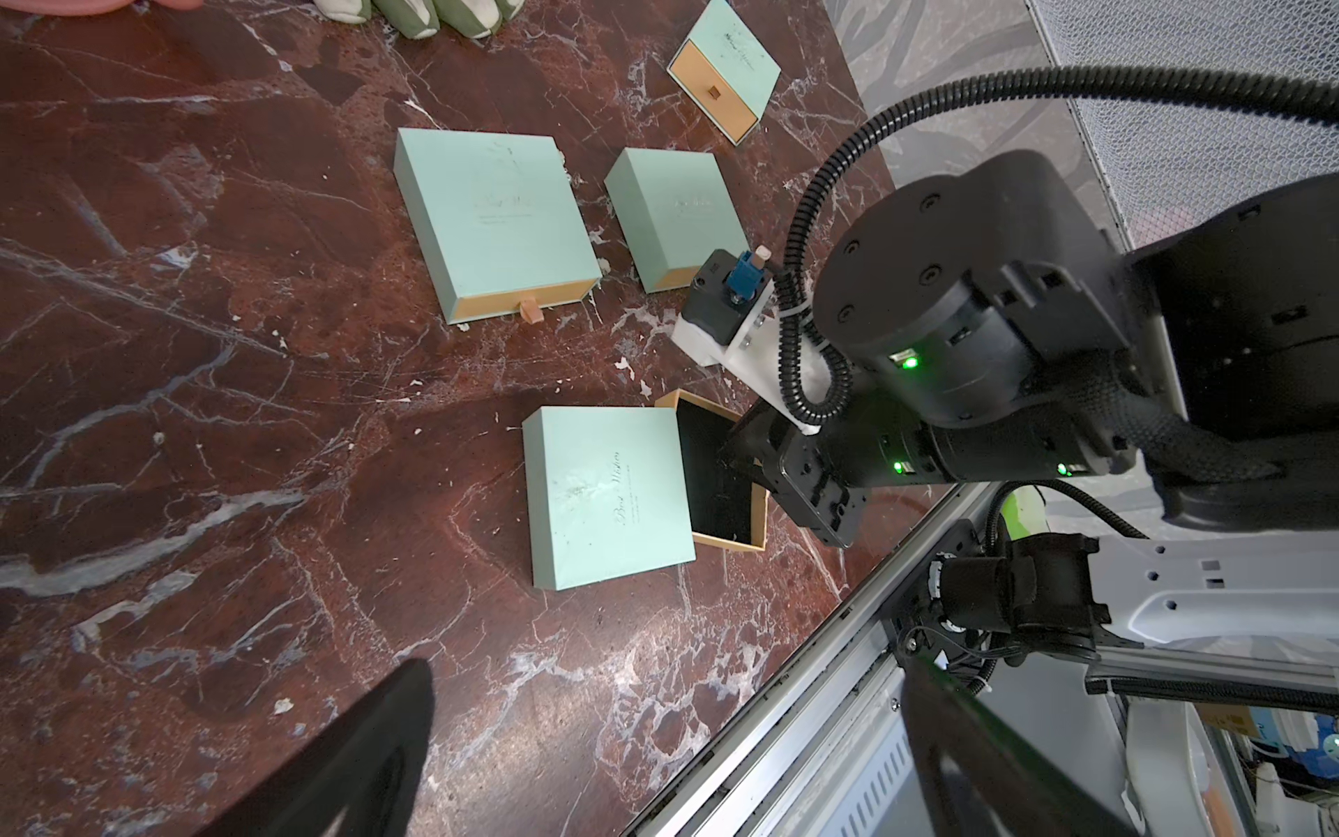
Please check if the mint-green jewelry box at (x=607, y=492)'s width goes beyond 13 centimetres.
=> No
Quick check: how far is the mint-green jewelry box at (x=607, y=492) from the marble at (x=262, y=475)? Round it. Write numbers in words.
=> Sixteen centimetres
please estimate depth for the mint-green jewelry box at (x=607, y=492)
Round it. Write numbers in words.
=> Twenty-seven centimetres
